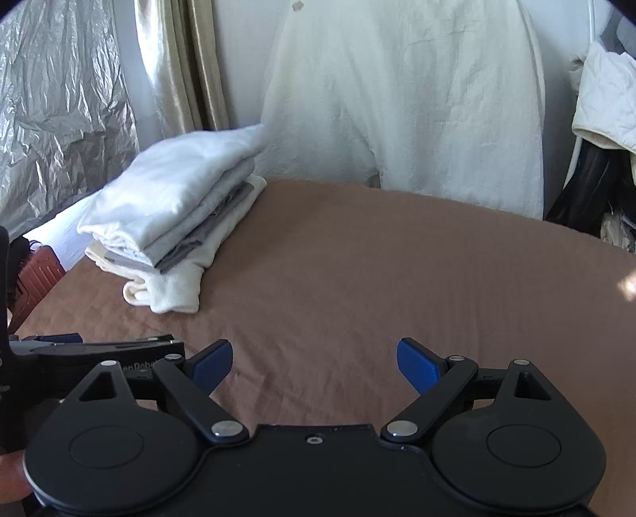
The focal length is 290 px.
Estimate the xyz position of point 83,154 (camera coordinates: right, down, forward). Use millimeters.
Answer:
(-794, -426, 719)

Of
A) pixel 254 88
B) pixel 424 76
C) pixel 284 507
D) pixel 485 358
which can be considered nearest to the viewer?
pixel 284 507

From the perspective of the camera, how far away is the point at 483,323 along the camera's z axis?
32.1 centimetres

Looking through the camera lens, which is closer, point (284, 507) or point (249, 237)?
point (284, 507)

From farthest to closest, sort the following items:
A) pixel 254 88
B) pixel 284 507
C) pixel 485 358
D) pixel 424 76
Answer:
pixel 254 88
pixel 424 76
pixel 485 358
pixel 284 507

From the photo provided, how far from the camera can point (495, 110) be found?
48.3cm

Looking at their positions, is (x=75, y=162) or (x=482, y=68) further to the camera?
(x=75, y=162)

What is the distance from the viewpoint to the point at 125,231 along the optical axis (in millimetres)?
350

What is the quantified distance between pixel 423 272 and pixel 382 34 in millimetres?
584

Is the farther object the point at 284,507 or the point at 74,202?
the point at 74,202

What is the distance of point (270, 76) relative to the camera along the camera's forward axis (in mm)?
689

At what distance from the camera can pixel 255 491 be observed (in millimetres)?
40

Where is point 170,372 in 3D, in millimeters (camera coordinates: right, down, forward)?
(-45, 29, 82)

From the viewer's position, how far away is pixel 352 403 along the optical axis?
0.888ft

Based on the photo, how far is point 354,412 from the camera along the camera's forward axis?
264mm

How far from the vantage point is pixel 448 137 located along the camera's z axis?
0.606 metres

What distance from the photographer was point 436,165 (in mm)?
670

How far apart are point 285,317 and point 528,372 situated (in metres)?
0.306

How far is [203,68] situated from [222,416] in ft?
3.892

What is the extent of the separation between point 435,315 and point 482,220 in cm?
26.3

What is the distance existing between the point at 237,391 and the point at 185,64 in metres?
1.090

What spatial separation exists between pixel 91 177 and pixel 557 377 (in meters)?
1.300

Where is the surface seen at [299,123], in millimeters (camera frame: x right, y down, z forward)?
(-40, -426, 738)
